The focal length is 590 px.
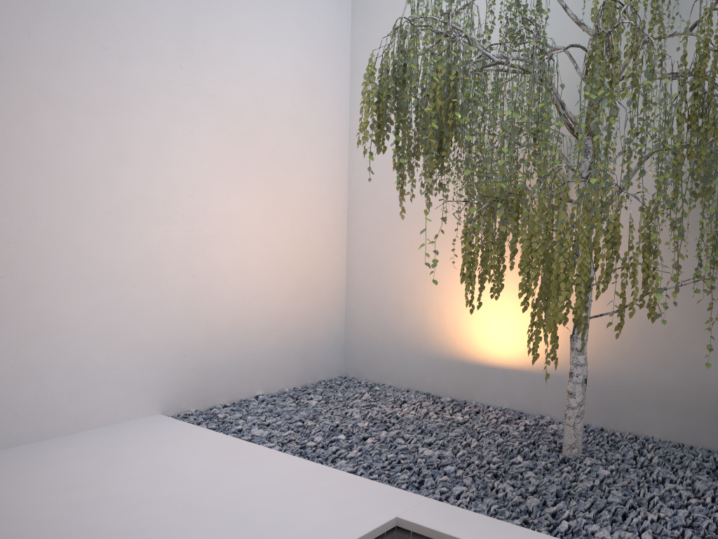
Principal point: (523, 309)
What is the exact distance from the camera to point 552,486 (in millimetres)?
2823

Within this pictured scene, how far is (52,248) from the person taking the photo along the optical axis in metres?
3.07

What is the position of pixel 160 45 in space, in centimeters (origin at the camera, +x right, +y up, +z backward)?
(-214, 153, -342)

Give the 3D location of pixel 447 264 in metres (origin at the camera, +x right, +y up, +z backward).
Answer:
(-0.57, 0.33, -4.29)

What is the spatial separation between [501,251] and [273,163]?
2493mm

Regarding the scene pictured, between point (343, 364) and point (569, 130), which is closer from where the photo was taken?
point (569, 130)

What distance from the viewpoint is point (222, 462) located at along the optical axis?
290 centimetres

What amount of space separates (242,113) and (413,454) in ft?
8.37

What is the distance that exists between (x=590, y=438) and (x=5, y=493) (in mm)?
2807

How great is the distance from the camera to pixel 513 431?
3.65 metres

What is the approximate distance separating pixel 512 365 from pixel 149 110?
8.83 ft

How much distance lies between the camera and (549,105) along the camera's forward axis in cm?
227

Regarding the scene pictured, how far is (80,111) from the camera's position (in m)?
3.11

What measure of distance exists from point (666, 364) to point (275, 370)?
279cm

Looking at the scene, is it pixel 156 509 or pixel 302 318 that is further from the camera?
pixel 302 318

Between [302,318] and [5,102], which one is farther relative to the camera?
[302,318]

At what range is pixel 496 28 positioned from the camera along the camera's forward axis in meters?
3.95

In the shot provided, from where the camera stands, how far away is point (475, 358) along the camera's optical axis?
4229 mm

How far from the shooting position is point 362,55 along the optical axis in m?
4.56

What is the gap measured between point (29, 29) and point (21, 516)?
231cm

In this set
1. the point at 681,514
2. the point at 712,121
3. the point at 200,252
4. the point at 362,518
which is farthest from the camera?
the point at 200,252

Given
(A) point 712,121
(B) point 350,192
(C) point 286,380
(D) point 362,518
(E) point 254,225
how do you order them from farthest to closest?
(B) point 350,192, (C) point 286,380, (E) point 254,225, (D) point 362,518, (A) point 712,121

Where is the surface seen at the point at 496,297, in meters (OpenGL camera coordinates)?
(-0.12, 0.05, -2.39)
